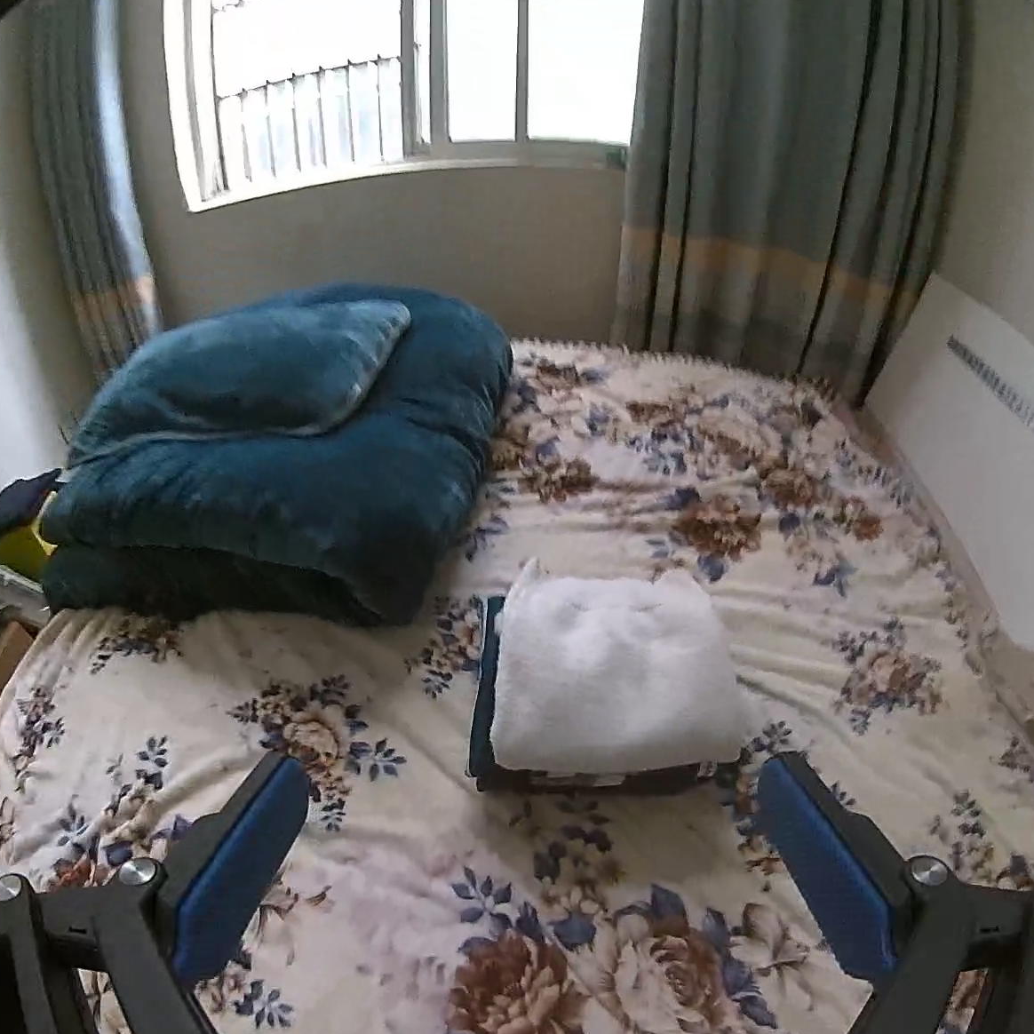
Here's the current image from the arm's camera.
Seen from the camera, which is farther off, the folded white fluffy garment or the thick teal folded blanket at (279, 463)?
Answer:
the thick teal folded blanket
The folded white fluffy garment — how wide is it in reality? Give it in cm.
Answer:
30.5 cm
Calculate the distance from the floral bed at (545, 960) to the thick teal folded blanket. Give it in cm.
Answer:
83.6 cm
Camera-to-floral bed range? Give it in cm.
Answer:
56.6 cm
